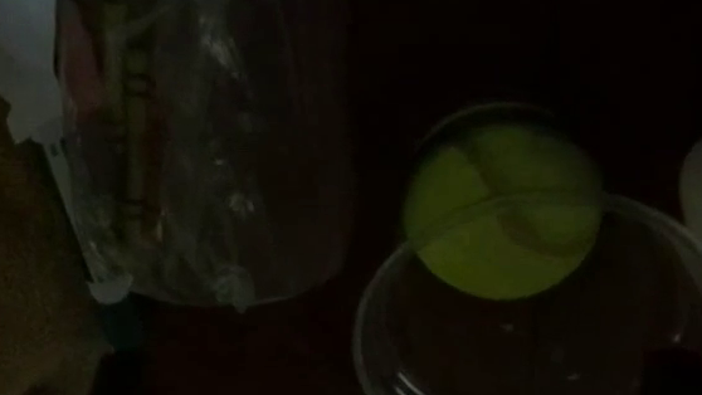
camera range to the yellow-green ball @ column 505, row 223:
28.5 centimeters
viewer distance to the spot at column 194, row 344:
38.5 centimeters
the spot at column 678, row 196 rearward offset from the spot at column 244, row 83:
5.3 centimeters
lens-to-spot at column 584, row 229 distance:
29.1 centimeters
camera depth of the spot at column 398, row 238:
35.5 centimeters
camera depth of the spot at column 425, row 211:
29.0 centimeters
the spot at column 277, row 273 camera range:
33.4 centimeters
